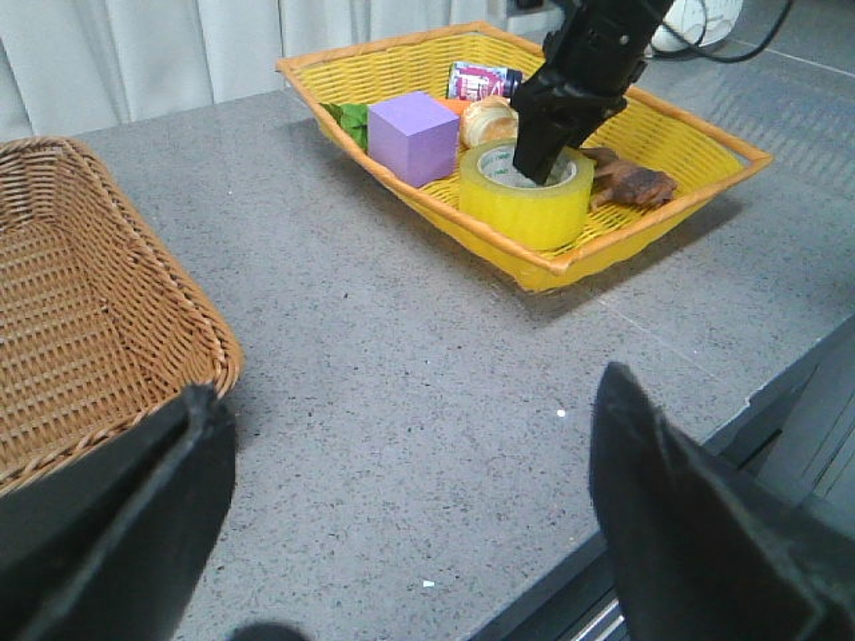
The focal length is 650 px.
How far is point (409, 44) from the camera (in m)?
0.721
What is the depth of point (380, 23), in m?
0.844
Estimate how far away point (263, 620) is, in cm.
30.6
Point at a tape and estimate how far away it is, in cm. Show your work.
Pixel: (544, 217)
Endpoints: (460, 184), (588, 204)
Size in pixels = sqrt((588 - 460)^2 + (204 - 184)^2) = 130 px
Real size: about 10.4 cm
Distance from the camera = focal length * real size / size in pixels = 650 * 10.4 / 130 = 52.0 cm
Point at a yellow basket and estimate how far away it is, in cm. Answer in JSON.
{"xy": [657, 134], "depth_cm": 63.0}
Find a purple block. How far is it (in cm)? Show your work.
Pixel: (414, 130)
Endpoints: (369, 139), (457, 139)
Size in pixels = 457 - 369 = 88 px
Real size: about 8.1 cm
Distance from the camera = focal length * real size / size in pixels = 650 * 8.1 / 88 = 59.8 cm
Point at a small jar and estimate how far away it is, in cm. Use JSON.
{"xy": [473, 80], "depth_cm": 69.9}
